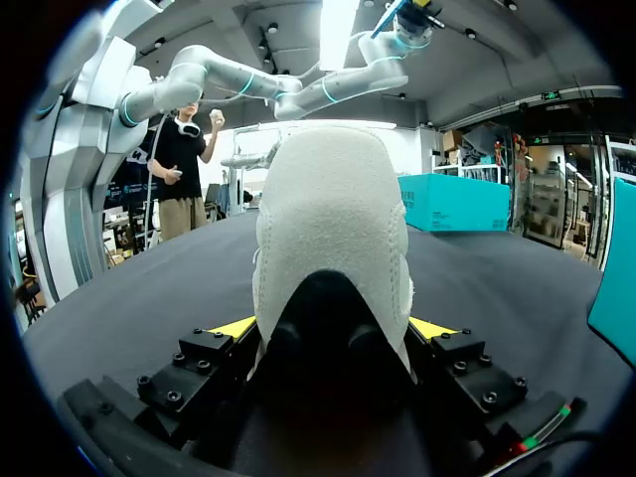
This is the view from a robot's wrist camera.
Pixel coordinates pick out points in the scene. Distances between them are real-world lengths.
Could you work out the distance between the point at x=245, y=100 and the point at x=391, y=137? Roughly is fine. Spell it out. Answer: Three hundred eighty-five centimetres.
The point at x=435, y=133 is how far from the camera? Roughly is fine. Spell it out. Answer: Four hundred forty-one centimetres.
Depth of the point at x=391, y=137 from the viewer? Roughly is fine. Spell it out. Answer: Four hundred fifty-eight centimetres.
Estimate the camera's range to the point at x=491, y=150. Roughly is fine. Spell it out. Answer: Two hundred thirty-four centimetres.
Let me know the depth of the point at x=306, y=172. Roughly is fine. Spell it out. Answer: Eight centimetres.
